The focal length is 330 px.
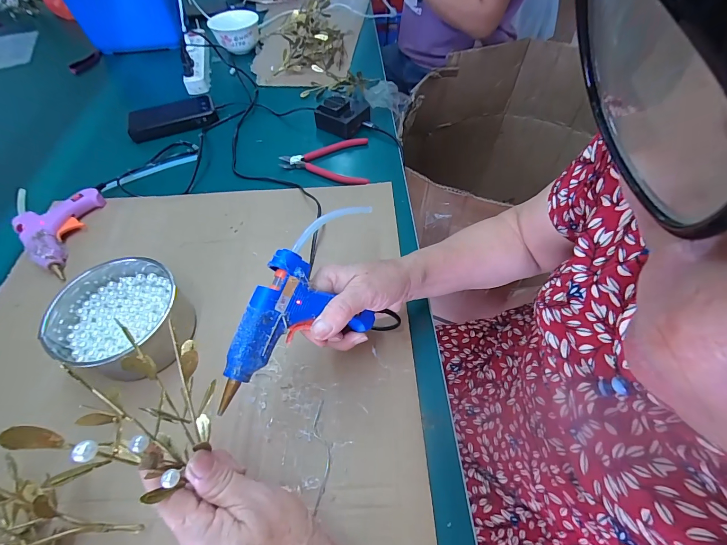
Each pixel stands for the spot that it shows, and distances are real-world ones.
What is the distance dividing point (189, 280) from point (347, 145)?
344mm

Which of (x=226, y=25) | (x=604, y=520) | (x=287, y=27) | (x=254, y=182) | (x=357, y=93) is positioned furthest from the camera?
(x=226, y=25)

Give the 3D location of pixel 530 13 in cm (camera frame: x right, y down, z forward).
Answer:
(56.0, -86.5, 111.3)

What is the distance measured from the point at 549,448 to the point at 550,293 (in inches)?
6.34

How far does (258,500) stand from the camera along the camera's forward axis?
21.6 centimetres

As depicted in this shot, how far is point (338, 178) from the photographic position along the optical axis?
0.540m

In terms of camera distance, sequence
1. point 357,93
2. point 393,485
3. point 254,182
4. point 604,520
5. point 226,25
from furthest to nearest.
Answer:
point 226,25, point 357,93, point 254,182, point 393,485, point 604,520

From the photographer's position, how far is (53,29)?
4.041 feet

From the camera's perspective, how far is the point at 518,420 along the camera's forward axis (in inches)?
15.49

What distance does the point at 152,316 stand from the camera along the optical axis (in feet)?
1.211

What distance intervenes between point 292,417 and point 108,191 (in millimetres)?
483

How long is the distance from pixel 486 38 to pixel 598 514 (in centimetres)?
97.1

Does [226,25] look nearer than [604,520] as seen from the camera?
No

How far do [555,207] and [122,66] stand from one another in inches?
45.28

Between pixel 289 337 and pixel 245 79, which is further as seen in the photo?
pixel 245 79

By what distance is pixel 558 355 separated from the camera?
0.916 ft

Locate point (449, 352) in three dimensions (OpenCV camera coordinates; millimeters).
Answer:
(126, 117, 487)

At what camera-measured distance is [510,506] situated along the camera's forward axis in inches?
15.65

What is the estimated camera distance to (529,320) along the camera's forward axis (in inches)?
17.94

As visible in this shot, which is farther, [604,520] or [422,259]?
[422,259]

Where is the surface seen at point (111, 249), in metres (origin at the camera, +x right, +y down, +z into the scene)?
(-0.348, -0.032, 0.461)

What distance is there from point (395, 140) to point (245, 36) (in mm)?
541

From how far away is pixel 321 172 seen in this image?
21.54 inches
